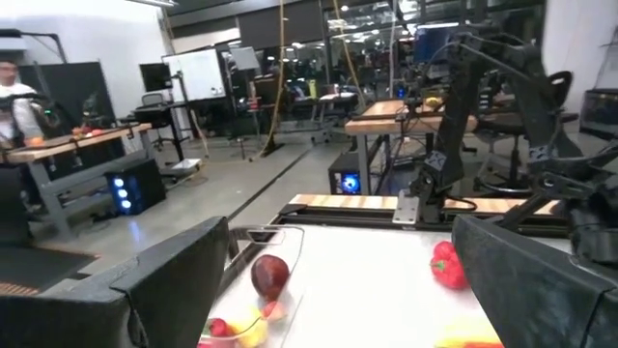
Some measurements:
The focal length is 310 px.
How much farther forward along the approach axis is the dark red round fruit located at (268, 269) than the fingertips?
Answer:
33.6 cm along the approach axis.
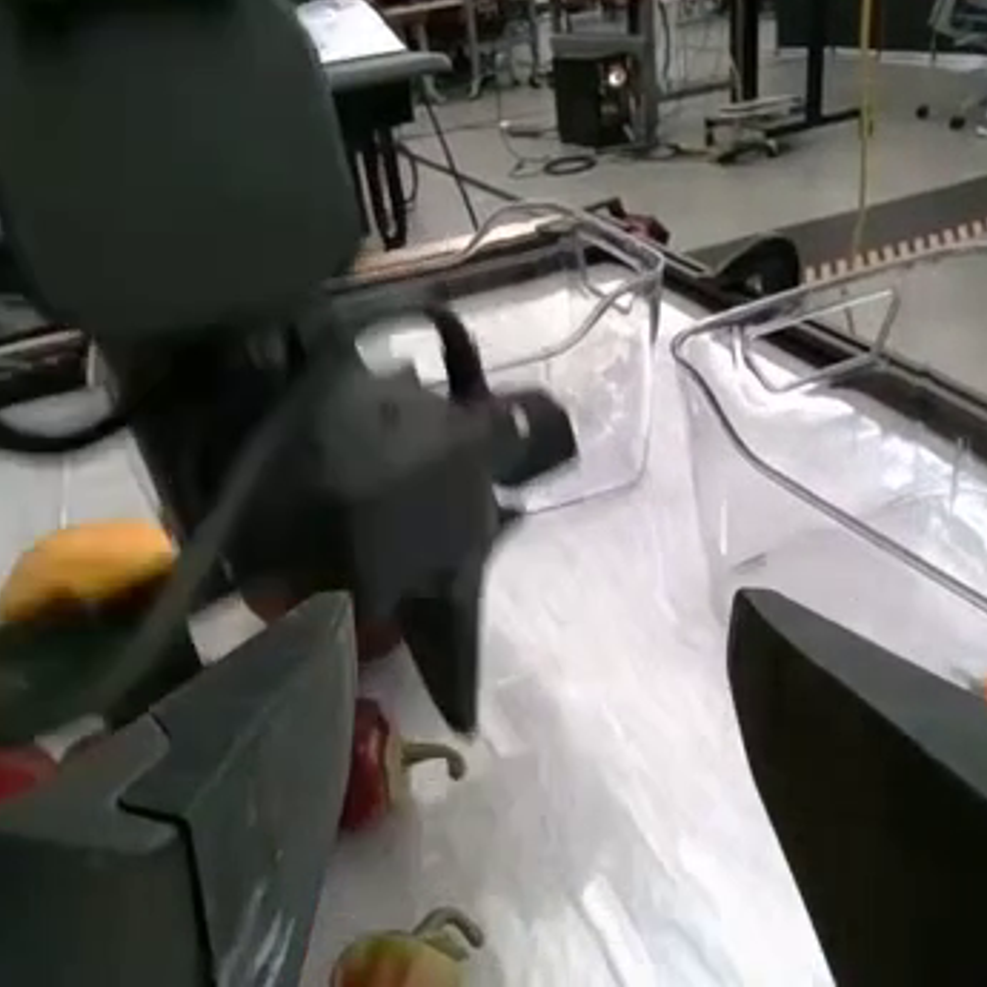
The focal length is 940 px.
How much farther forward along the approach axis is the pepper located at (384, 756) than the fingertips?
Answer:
16.6 cm along the approach axis.
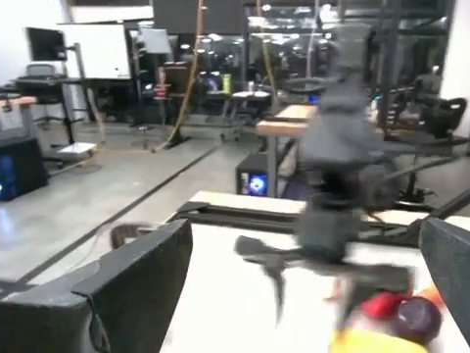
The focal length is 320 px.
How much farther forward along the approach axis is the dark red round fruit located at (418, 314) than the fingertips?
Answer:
22.4 cm along the approach axis.
